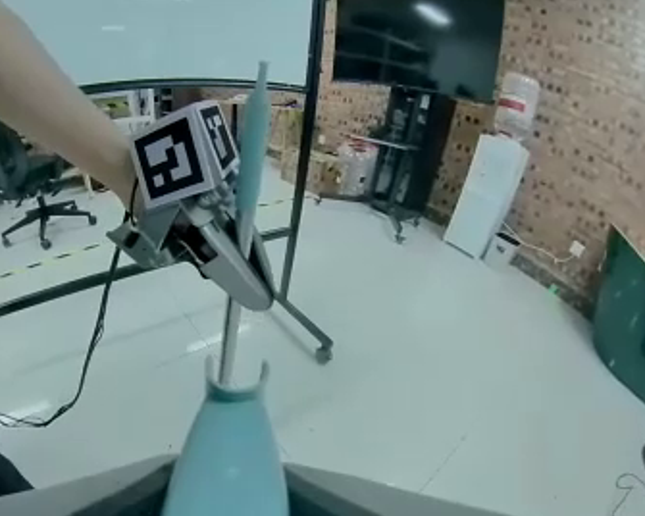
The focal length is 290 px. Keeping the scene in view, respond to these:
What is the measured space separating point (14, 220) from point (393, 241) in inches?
117.67

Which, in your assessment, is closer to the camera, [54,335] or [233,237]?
[233,237]

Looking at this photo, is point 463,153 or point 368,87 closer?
point 463,153

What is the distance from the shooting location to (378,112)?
295.2 centimetres

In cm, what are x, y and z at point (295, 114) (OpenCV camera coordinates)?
(-24.4, -167.2, 336.9)

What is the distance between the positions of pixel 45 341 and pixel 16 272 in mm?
721

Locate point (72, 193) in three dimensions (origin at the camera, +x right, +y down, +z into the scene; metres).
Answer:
(-2.269, -0.737, 2.116)

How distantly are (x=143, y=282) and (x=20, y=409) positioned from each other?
80.0cm

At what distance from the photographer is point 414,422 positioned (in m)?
0.904

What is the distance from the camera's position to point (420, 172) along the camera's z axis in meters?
2.502

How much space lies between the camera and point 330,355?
103.1cm

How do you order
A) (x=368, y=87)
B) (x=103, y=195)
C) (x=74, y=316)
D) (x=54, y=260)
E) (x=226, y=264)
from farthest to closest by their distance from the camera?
(x=368, y=87)
(x=103, y=195)
(x=54, y=260)
(x=74, y=316)
(x=226, y=264)

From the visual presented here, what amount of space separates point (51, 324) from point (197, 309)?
2.152ft

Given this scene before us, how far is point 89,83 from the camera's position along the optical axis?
43.7cm

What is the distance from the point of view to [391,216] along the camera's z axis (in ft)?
8.043

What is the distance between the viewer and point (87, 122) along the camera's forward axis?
0.199m

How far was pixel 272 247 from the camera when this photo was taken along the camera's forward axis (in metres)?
1.730
